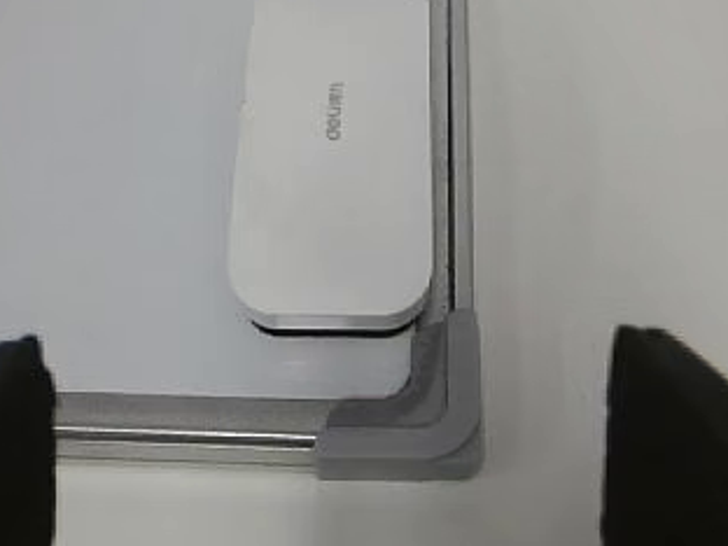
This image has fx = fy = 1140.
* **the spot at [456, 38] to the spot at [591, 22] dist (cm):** 5.3
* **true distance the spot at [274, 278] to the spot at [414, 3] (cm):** 12.2
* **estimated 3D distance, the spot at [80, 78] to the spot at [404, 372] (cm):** 16.6
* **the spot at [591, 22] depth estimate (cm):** 42.8
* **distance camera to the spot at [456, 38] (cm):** 41.8
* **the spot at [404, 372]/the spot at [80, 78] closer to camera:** spot at [404, 372]
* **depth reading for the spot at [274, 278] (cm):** 37.3
